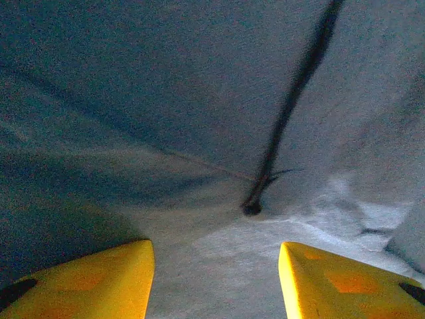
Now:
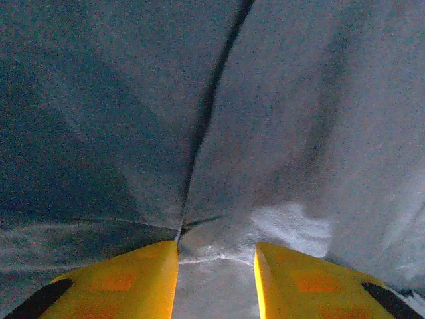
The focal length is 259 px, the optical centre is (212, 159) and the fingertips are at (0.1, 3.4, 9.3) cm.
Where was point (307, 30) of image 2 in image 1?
out of view
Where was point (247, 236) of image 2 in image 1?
[321, 198]
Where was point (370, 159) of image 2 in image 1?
out of view
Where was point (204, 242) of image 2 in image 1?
[286, 197]
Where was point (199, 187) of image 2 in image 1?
[292, 128]
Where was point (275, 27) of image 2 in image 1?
out of view
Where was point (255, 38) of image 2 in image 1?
out of view
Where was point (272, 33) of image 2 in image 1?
out of view
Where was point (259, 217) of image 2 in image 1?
[337, 176]
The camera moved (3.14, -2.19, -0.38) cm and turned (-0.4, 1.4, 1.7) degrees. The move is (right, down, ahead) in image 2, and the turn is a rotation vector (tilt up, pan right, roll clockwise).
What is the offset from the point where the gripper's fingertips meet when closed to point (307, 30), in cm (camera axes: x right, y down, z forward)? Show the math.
Match in image 1: out of view, so can't triangulate
Depth ≈ 8.0 cm
Right of the camera = (x - centre x) × depth / focal length = (307 - 212) × 8.0 / 259 = 2.9 cm
Down from the camera = (y - centre y) × depth / focal length = (30 - 159) × 8.0 / 259 = -4.0 cm
From the fingertips = (right, down, depth) - fingertips = (2.9, -4.0, 8.0) - (0.1, 3.4, 9.3) = (2.8, -7.4, -1.3) cm
Is that point where the fingertips would close? no
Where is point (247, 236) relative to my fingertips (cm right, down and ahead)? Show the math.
Match in image 1: (321, 198)
Lens distortion: small
Corrected for the turn = (321, 198) rotated by (0.4, -1.4, -1.7) degrees = (315, 193)
Disparity in x = 315 - 247 = 68 px
Pixels from centre = 315 - 212 = 103 px
Depth = (focal length × move right - pixels from centre × move ahead) / disparity = (259 × 3.14 - 103 × (-0.38)) / 68 = (813.26 - (-39.14)) / 68 = 852.4 / 68 = 12.5 cm
Right of the camera = (x - centre x) × depth / focal length = (247 - 212) × 12.5 / 259 = 1.7 cm
Down from the camera = (y - centre y) × depth / focal length = (236 - 159) × 12.5 / 259 = 3.7 cm
From the fingertips = (right, down, depth) - fingertips = (1.7, 3.7, 12.5) - (0.1, 3.4, 9.3) = (1.6, 0.3, 3.2) cm
Is that point where the fingertips would close? no
